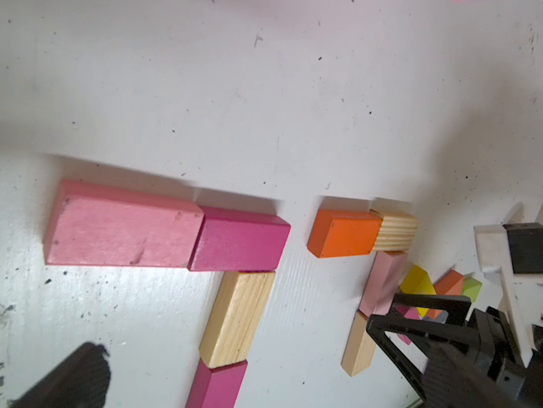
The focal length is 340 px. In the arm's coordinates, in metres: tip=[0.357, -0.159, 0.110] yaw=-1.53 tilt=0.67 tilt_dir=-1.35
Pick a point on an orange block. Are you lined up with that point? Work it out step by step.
Orange block: pixel (345, 231)
Going straight down, the gripper lands at: (163, 240)
Error right in the picture ~ 0.127 m
Error up in the picture ~ -0.039 m, ignoring height (the point only appears above the landing spot because of the viewpoint)
Picture right, in the arm's axes = (cos(yaw), sin(yaw)) = (cos(-1.53), sin(-1.53)) = (0.041, -0.999)
Picture up, in the arm's axes = (-sin(yaw), cos(yaw)) = (0.999, 0.041)
Move = error right * picture right + error up * picture up = 0.127 * (0.041, -0.999) + (-0.039) * (0.999, 0.041) = (-0.034, -0.128) m
Goal = tip + move = (0.357, -0.159) + (-0.034, -0.128) = (0.323, -0.287) m
Distance to move = sqrt((-0.034)**2 + (-0.128)**2) = 0.132 m
Lined up (within 0.02 m)? 0.132 >= 0.02, so no
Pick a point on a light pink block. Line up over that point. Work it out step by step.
Light pink block: pixel (388, 265)
Going straight down, the gripper lands at: (163, 240)
Error right in the picture ~ 0.192 m
Error up in the picture ~ -0.095 m
Picture right, in the arm's axes = (cos(yaw), sin(yaw)) = (cos(-1.53), sin(-1.53)) = (0.041, -0.999)
Picture up, in the arm's axes = (-sin(yaw), cos(yaw)) = (0.999, 0.041)
Move = error right * picture right + error up * picture up = 0.192 * (0.041, -0.999) + (-0.095) * (0.999, 0.041) = (-0.087, -0.196) m
Goal = tip + move = (0.357, -0.159) + (-0.087, -0.196) = (0.270, -0.355) m
Distance to move = sqrt((-0.087)**2 + (-0.196)**2) = 0.214 m
Lined up already (within 0.02 m)? 0.214 >= 0.02, so no
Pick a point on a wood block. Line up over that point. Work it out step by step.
Wood block: pixel (235, 313)
Going straight down, the gripper lands at: (163, 240)
Error right in the picture ~ 0.038 m
Error up in the picture ~ -0.061 m
Picture right, in the arm's axes = (cos(yaw), sin(yaw)) = (cos(-1.53), sin(-1.53)) = (0.041, -0.999)
Picture up, in the arm's axes = (-sin(yaw), cos(yaw)) = (0.999, 0.041)
Move = error right * picture right + error up * picture up = 0.038 * (0.041, -0.999) + (-0.061) * (0.999, 0.041) = (-0.059, -0.040) m
Goal = tip + move = (0.357, -0.159) + (-0.059, -0.040) = (0.298, -0.199) m
Distance to move = sqrt((-0.059)**2 + (-0.040)**2) = 0.071 m
Lined up already (within 0.02 m)? 0.071 >= 0.02, so no
